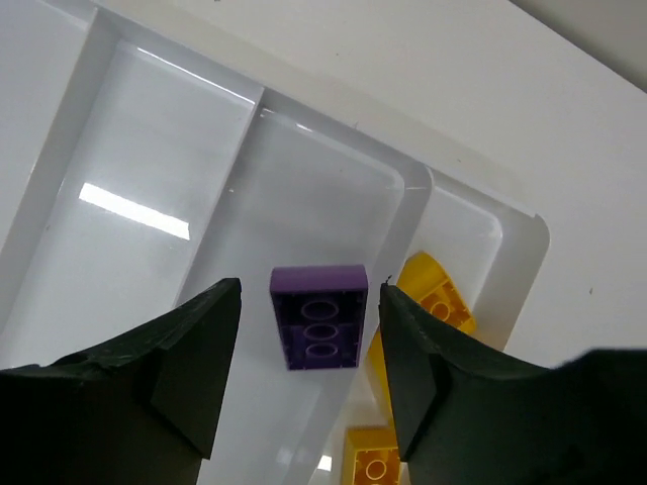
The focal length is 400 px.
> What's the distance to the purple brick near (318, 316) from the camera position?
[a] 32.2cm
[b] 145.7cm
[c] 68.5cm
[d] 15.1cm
[d] 15.1cm
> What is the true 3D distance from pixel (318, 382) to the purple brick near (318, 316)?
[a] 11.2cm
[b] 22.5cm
[a] 11.2cm
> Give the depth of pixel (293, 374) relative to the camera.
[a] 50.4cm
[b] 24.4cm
[b] 24.4cm
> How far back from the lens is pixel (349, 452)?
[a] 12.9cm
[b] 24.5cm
[b] 24.5cm
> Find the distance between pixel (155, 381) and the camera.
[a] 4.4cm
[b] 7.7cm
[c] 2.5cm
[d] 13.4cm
[b] 7.7cm
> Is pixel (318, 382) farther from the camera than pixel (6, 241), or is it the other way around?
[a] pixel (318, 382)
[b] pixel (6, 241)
[a] pixel (318, 382)
